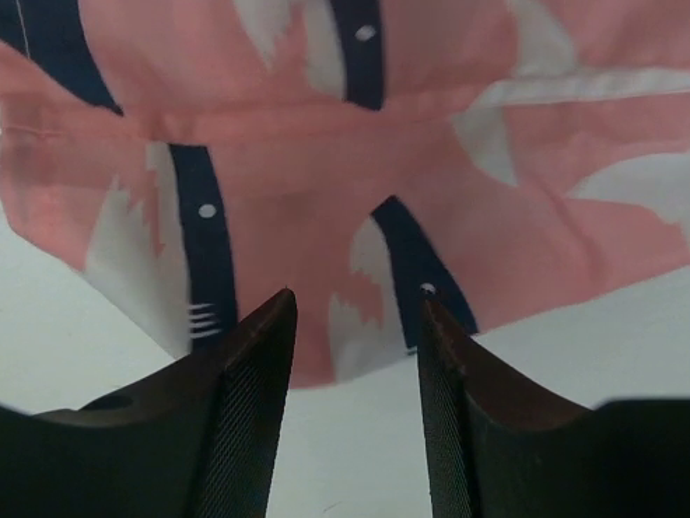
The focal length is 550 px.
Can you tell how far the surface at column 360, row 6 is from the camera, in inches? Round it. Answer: 6 in.
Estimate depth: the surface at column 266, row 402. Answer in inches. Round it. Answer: 4 in.
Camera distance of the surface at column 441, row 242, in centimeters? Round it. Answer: 17 cm.
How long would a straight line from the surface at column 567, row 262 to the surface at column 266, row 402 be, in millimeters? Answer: 113 mm.
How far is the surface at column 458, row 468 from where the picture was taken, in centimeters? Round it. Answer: 7 cm.
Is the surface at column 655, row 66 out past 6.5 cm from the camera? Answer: Yes.
